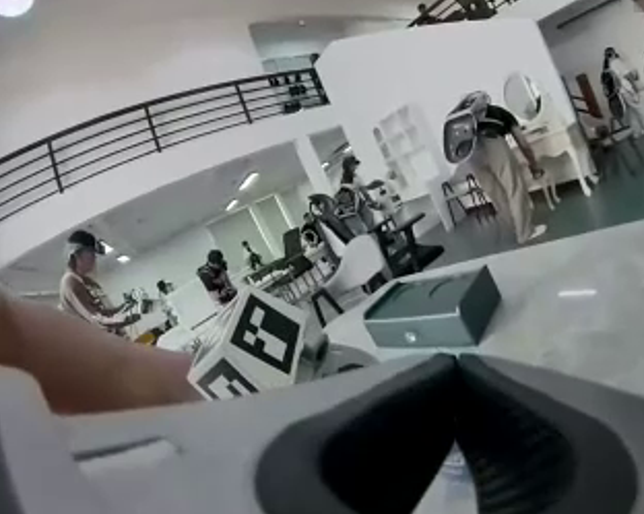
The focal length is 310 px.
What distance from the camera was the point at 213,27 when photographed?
5371 mm

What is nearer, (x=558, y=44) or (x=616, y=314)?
(x=616, y=314)

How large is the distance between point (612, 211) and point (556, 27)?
4014 mm

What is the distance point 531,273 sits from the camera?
0.566m

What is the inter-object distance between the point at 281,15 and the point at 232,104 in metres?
2.463

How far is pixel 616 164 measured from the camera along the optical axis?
102.08 inches

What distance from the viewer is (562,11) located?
2936mm

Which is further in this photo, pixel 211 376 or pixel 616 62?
pixel 616 62

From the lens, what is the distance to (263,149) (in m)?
5.632

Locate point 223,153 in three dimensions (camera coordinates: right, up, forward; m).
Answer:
(-1.724, 1.667, 5.392)

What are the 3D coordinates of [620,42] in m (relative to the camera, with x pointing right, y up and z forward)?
(4.368, 3.368, 2.558)

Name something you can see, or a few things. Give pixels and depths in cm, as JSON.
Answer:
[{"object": "green box", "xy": [430, 308], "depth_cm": 55.1}]

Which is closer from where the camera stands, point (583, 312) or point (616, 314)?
point (616, 314)

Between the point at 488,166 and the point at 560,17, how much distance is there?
3.856m

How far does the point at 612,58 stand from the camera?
8.637ft

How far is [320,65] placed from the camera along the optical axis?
18.172 feet

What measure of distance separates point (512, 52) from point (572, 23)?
2.314 m

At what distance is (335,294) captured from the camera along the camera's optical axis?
81.93 inches
